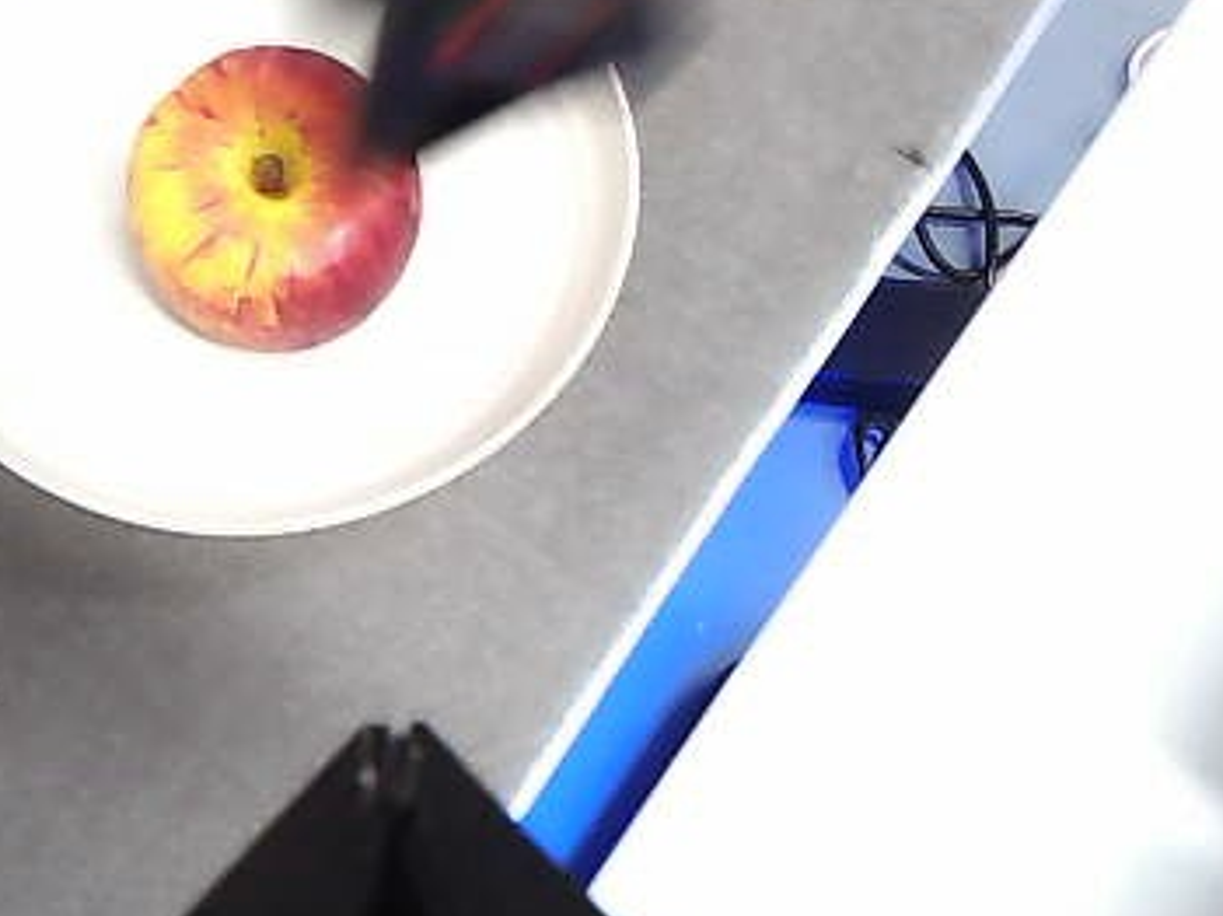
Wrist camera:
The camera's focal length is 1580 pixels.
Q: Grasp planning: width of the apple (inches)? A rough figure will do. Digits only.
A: 3
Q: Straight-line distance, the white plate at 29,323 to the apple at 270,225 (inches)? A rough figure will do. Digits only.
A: 3
